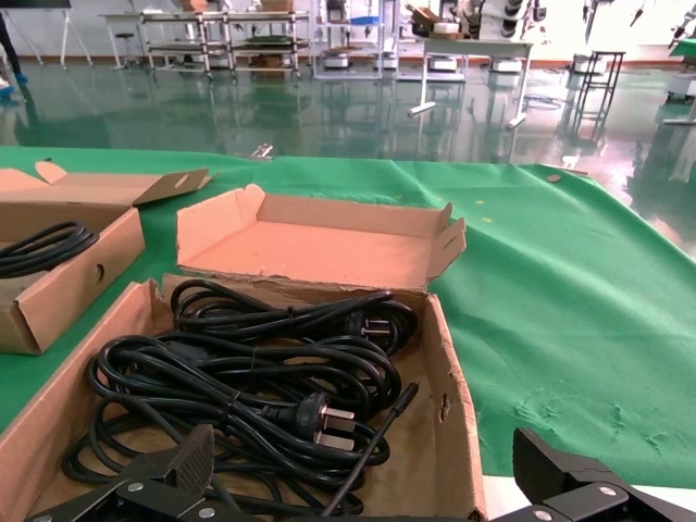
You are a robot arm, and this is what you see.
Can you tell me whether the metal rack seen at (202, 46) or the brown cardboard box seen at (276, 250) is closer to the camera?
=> the brown cardboard box
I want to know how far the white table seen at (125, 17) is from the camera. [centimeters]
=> 504.3 cm
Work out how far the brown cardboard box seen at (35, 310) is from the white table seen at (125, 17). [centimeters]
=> 608.1 cm
